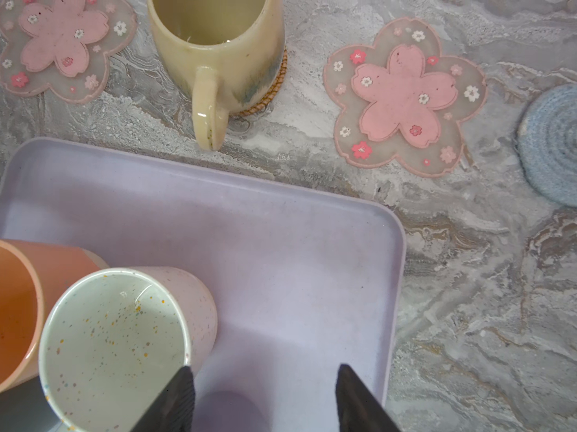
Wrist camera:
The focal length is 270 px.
How much does the wrist need to advance for the fingertips to be even with the beige mug seen at x=241, y=44 (m)?
Answer:
0.144
Compute the distance along the gripper's forward axis from the finger tips to the tray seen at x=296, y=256. Use m.
Answer:
0.147
I need to point straight at the beige mug seen at x=241, y=44. How much left/right, how much up/down (m)? Use signs: + is left and up.
Answer:
(0.015, 0.113)
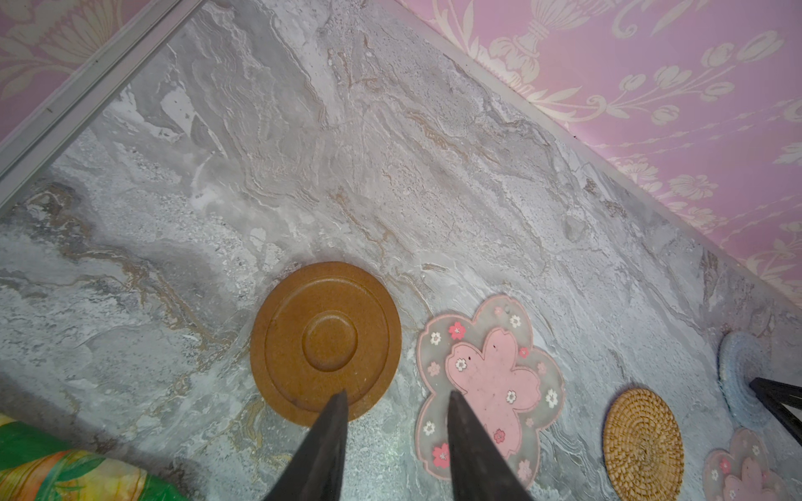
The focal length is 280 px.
How much does the wrist need to advance for the fingertips to be even with the rattan coaster seen at x=644, y=458 (m)?
Answer:
0.099
Compute the distance along the gripper's forward axis from the finger tips to the brown disc coaster seen at x=327, y=327. Use m.
Answer:
0.102
I need to point straight at the rattan coaster seen at x=644, y=458. How much left/right, how much up/down (m)? Count left and up as positive.
Answer:
(-0.247, -0.216)
